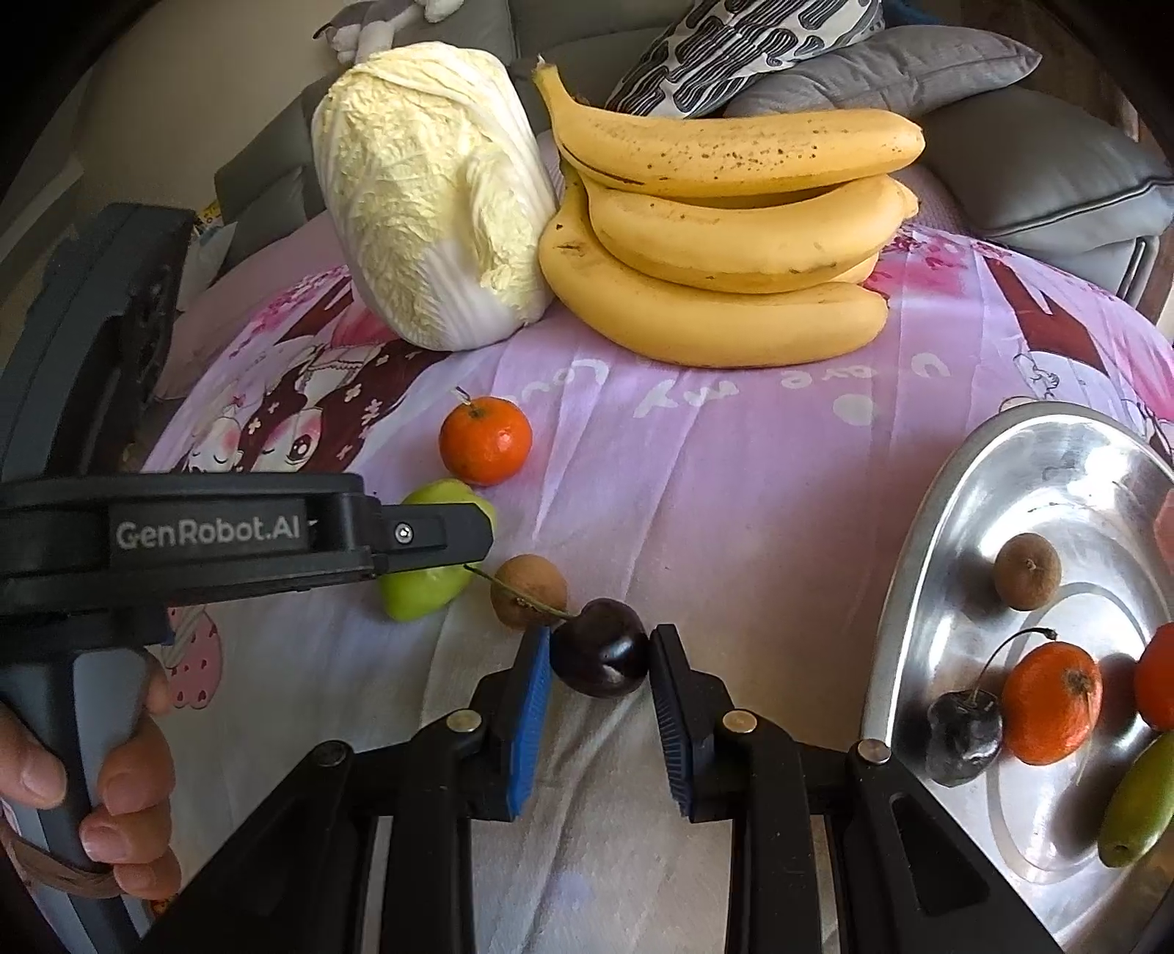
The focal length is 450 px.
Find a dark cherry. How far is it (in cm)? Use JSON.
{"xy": [601, 647], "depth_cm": 11.3}
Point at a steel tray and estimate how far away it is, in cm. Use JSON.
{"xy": [976, 498], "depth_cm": 10.5}
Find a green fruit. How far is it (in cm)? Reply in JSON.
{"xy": [413, 594], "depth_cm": 14.5}
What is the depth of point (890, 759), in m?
0.062
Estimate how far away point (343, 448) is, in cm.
22.6
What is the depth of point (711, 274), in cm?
15.9
